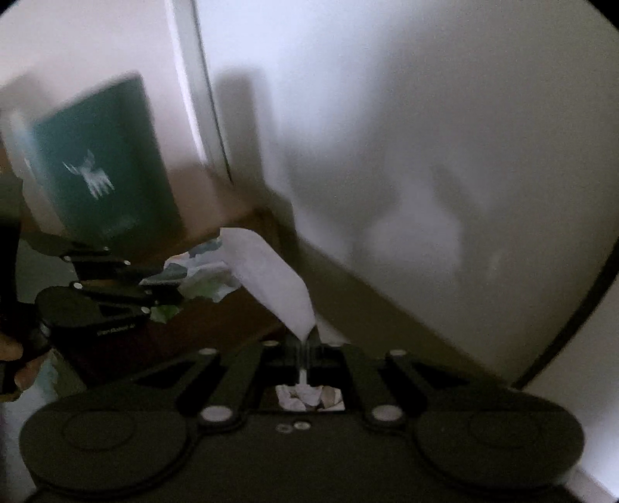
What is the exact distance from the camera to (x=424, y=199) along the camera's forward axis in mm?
287

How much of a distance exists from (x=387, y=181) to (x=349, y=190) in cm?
7.7

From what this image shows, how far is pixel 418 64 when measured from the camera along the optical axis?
0.20 metres

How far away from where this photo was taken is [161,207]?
1.411ft

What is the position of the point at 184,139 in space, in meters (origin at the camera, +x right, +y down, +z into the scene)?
(-0.336, -0.377, 0.722)

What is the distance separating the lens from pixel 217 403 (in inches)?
2.42

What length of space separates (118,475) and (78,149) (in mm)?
407

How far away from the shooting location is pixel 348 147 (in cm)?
34.7

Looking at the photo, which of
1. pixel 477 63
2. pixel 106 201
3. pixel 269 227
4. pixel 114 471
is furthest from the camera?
pixel 269 227

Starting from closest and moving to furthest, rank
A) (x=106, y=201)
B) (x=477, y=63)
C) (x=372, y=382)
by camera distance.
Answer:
(x=372, y=382) < (x=477, y=63) < (x=106, y=201)

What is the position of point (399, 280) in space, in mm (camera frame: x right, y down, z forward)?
(133, 12, 390)

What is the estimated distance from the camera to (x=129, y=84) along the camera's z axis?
292 mm

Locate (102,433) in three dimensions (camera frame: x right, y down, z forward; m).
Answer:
(-0.043, 0.034, 0.044)

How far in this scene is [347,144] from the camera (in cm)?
34.6

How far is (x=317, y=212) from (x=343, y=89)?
0.741ft

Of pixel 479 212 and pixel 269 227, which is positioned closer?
pixel 479 212

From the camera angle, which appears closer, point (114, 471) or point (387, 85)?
point (114, 471)

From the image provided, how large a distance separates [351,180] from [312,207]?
5.07 inches

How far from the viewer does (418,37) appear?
18.5 centimetres

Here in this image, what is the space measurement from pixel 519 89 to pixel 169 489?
0.28 metres

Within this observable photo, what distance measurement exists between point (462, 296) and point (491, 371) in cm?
11.2

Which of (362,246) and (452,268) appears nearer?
(452,268)

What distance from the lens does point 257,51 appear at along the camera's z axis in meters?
0.38
